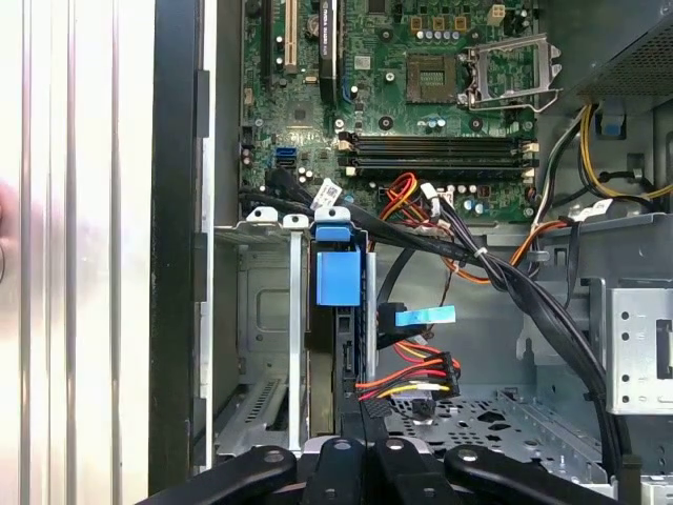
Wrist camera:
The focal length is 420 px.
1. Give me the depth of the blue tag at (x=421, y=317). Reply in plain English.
The distance from the camera to the blue tag at (x=421, y=317) is 191 mm.
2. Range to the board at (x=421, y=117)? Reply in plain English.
Measured from the camera, the board at (x=421, y=117) is 346 mm away.
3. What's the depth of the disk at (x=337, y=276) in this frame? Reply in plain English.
From where the picture was taken, the disk at (x=337, y=276) is about 203 mm away.
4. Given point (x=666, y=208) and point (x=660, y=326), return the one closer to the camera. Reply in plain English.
Between point (x=666, y=208) and point (x=660, y=326), the one closer to the camera is point (x=660, y=326).
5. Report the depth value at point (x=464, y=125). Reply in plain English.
The camera is separated from point (x=464, y=125) by 345 mm.
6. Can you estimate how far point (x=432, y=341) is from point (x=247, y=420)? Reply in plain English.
distance from point (x=247, y=420) to point (x=432, y=341) is roughly 176 mm
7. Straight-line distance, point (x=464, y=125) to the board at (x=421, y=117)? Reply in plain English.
Point (x=464, y=125) and the board at (x=421, y=117) are 36 mm apart.
